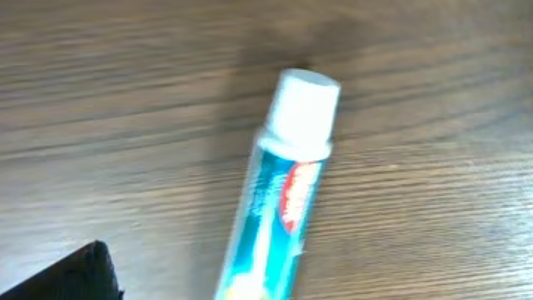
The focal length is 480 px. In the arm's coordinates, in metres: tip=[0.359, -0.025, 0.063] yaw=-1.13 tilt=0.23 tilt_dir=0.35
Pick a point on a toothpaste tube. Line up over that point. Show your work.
Toothpaste tube: pixel (293, 146)
Where the gripper would land: (325, 158)
Gap right in the image: about -0.010 m
Gap up in the image: about 0.006 m
Image right, in the arm's axes = (cos(yaw), sin(yaw)) = (cos(-1.13), sin(-1.13)) = (0.427, -0.904)
Image up, in the arm's axes = (-sin(yaw), cos(yaw)) = (0.904, 0.427)
Move = gap right * image right + gap up * image up = -0.010 * (0.427, -0.904) + 0.006 * (0.904, 0.427) = (0.001, 0.012) m
New position = tip + move = (0.359, -0.025) + (0.001, 0.012) = (0.360, -0.013) m
Length of the move = sqrt(0.001^2 + 0.012^2) = 0.012 m
Lined up before the move (within 0.02 m)? 0.012 < 0.02, so yes
